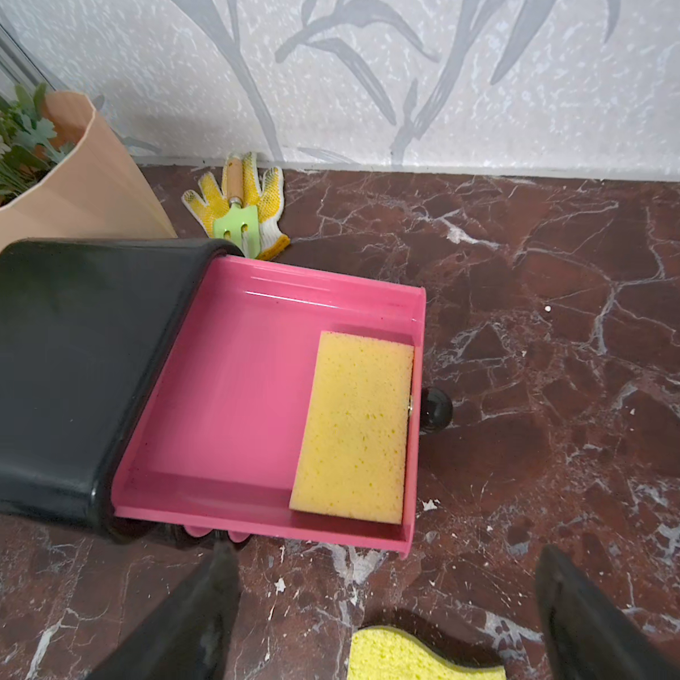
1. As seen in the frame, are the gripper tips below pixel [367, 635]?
no
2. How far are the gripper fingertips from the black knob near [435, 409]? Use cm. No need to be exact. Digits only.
17
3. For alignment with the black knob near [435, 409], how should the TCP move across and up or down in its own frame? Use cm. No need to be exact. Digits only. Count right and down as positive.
3, 7
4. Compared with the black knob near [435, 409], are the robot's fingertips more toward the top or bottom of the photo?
bottom
